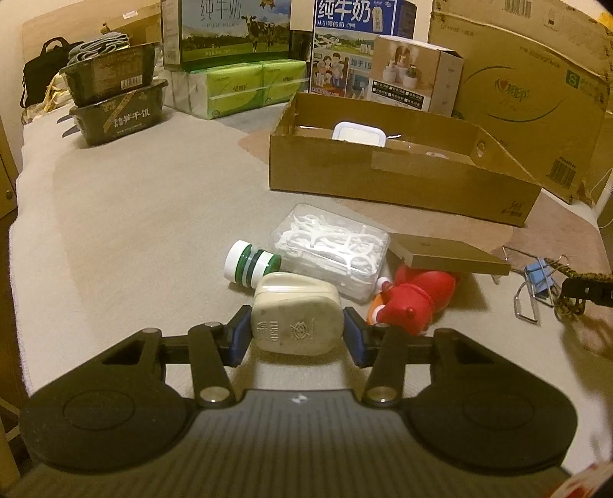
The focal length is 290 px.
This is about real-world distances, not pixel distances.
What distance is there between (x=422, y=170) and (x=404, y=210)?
0.050 metres

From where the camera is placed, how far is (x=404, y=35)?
0.444 meters

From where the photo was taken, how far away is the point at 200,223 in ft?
0.840

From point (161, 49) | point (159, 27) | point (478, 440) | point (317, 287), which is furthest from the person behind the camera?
point (159, 27)

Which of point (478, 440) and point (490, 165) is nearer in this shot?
point (478, 440)

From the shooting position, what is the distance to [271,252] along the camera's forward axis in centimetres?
21.3

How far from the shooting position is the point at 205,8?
0.373 m

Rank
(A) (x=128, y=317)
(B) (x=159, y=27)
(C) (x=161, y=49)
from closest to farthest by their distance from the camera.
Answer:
(A) (x=128, y=317)
(C) (x=161, y=49)
(B) (x=159, y=27)

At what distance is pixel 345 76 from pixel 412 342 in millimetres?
625

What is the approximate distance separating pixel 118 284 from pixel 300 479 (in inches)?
8.42

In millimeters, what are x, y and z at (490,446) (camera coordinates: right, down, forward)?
(38, 40, 36)

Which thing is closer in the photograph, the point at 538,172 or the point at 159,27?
the point at 538,172

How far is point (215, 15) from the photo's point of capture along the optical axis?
1.300 feet

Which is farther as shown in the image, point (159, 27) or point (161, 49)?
point (159, 27)

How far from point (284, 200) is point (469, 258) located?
18.6 cm

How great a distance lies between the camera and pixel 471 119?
457 millimetres

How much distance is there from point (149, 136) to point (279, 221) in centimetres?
33.1

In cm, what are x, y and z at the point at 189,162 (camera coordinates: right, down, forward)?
(-14.3, -10.5, 34.6)

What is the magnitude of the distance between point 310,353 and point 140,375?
97 millimetres

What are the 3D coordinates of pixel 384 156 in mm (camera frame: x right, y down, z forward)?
(82, -83, 258)

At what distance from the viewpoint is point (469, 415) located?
1.80 inches

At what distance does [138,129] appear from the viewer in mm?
447

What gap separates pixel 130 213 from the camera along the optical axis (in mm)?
262
